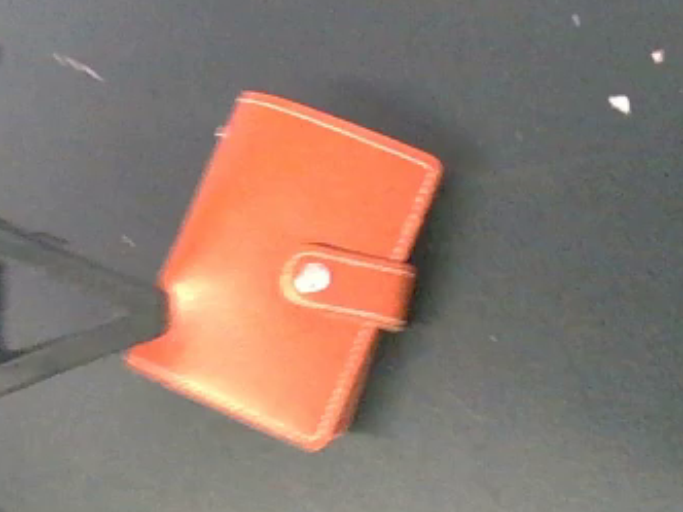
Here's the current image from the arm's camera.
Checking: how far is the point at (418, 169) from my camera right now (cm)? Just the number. 26.3
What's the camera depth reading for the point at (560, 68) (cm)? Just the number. 28.3
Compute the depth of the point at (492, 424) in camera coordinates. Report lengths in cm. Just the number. 25.6
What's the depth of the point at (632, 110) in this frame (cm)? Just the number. 26.6
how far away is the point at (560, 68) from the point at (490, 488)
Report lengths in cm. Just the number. 14.1
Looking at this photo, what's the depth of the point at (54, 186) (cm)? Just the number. 40.0
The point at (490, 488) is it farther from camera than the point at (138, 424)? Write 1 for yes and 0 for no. 0
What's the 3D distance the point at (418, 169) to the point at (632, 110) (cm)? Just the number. 6.9
